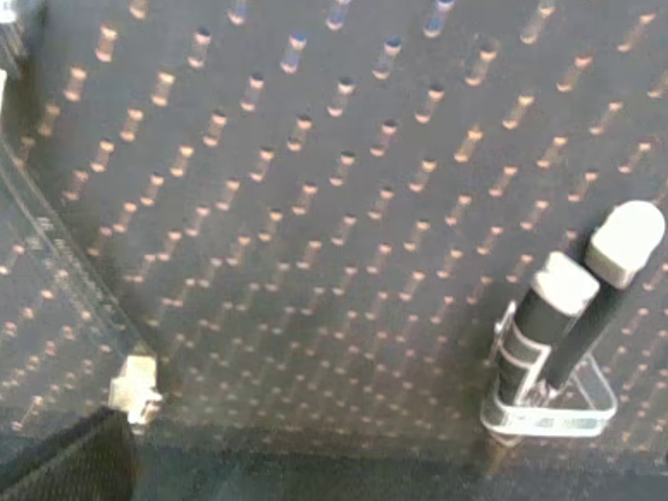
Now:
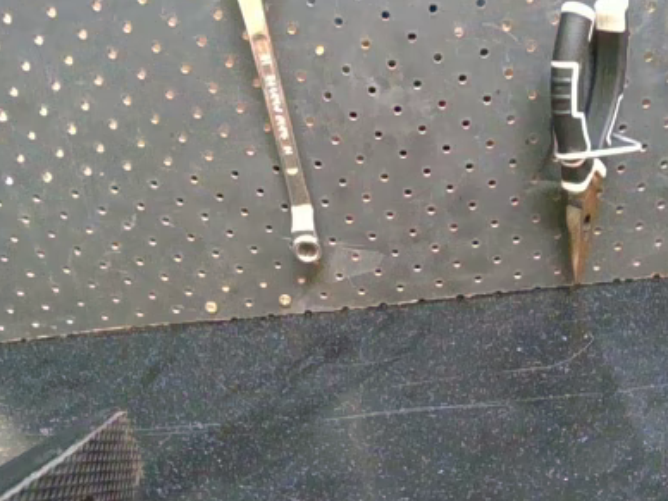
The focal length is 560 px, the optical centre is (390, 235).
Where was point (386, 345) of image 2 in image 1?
out of view
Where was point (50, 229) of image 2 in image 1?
out of view
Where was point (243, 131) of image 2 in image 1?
[28, 273]
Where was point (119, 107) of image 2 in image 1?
out of view
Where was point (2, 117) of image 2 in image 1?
out of view
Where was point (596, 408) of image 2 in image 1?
out of view
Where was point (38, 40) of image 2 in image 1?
out of view
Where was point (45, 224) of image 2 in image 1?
out of view
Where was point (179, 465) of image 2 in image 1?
out of view
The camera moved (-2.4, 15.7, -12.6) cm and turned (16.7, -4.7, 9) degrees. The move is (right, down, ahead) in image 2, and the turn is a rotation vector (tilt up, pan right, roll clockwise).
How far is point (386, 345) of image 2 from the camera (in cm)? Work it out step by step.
In image 1: out of view, so can't triangulate
Depth ≈ 34.7 cm
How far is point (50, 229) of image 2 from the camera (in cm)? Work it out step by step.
In image 1: out of view, so can't triangulate
Depth ≈ 36.0 cm
